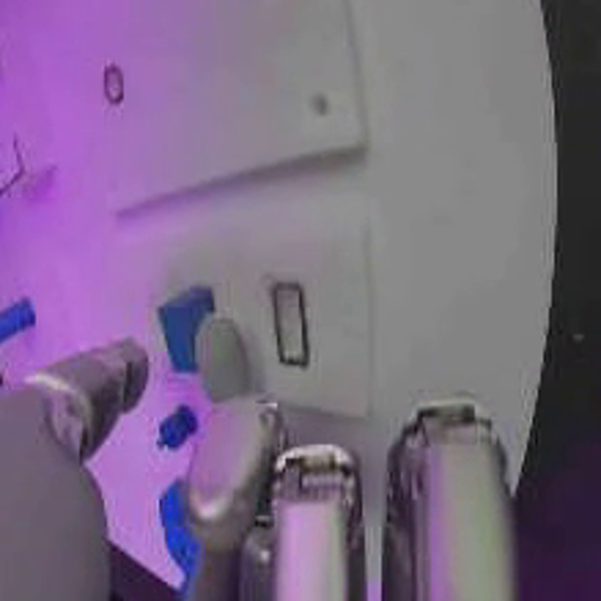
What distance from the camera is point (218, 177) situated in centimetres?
12.3

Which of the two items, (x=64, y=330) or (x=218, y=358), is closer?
(x=218, y=358)

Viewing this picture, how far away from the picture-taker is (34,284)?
7.71 inches

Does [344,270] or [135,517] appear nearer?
[344,270]

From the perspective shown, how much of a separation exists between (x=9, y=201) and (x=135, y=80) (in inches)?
5.52

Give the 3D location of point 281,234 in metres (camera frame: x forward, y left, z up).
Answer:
(0.122, 0.006, 0.017)

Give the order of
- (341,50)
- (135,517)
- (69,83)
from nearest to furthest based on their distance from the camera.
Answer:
(341,50) → (69,83) → (135,517)

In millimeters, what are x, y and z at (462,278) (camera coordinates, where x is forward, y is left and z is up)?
(107, -46, 7)

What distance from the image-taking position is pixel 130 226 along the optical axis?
0.15 meters

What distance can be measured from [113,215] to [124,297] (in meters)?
0.03

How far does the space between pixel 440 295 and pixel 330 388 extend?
4.3cm

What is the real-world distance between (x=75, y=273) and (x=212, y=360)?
105mm

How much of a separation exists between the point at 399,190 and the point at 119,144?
0.344 ft

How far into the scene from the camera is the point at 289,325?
5.01 inches

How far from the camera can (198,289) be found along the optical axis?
13.7cm

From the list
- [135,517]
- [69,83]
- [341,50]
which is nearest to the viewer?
[341,50]

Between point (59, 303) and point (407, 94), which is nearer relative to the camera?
point (407, 94)

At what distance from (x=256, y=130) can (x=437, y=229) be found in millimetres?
57

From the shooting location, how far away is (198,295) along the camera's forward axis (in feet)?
0.43

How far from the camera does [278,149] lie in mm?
112

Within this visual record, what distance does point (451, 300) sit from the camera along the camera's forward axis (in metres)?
0.11

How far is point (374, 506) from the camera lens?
0.14 metres

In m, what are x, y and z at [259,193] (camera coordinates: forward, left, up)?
(0.125, 0.013, 0.029)
